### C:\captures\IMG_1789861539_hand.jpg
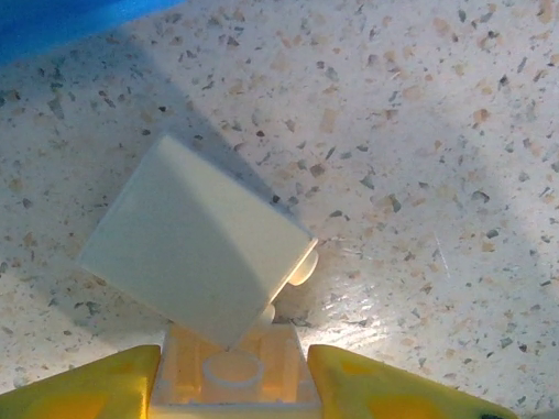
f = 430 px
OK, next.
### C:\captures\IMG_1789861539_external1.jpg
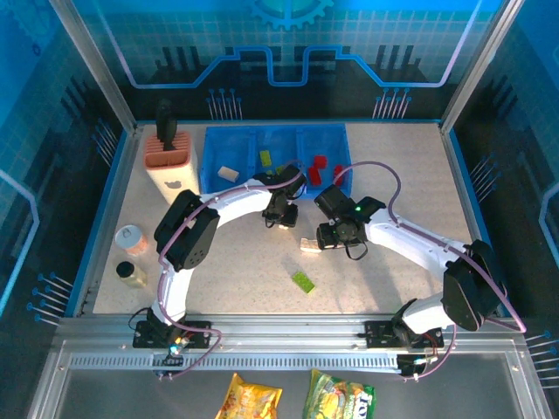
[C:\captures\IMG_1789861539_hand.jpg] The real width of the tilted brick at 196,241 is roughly 3.7cm.
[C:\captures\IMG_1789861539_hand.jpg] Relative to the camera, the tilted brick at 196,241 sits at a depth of 8.5cm.
